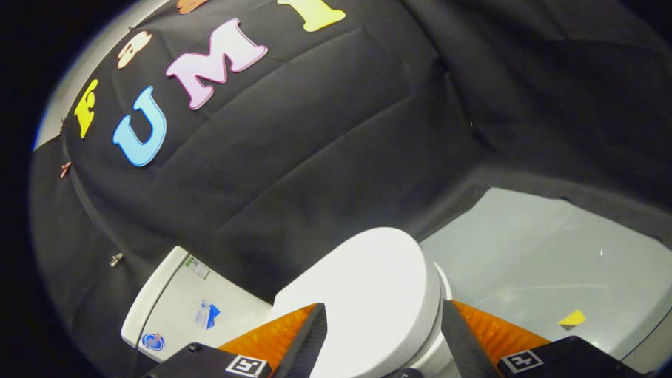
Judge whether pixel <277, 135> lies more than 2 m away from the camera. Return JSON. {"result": false}
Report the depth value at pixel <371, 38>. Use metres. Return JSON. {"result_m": 0.680}
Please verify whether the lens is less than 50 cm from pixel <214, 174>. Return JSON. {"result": false}
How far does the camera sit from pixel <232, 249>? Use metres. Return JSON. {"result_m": 0.914}
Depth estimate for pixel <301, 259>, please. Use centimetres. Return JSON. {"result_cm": 95.8}
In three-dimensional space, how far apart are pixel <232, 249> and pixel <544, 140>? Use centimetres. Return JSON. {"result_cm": 124.3}
